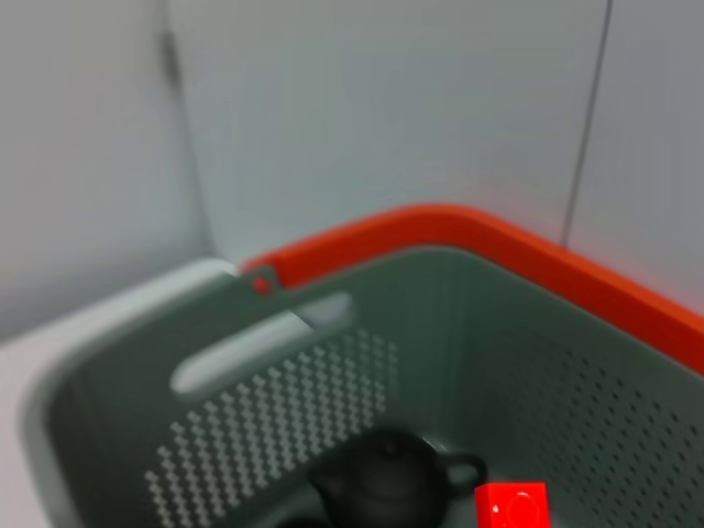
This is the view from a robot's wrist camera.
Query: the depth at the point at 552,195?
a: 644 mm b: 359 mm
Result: b: 359 mm
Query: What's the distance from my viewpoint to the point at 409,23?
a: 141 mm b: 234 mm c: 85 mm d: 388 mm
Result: d: 388 mm
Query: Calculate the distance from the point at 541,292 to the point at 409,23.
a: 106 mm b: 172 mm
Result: b: 172 mm
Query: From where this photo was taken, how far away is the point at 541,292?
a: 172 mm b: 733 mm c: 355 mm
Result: c: 355 mm
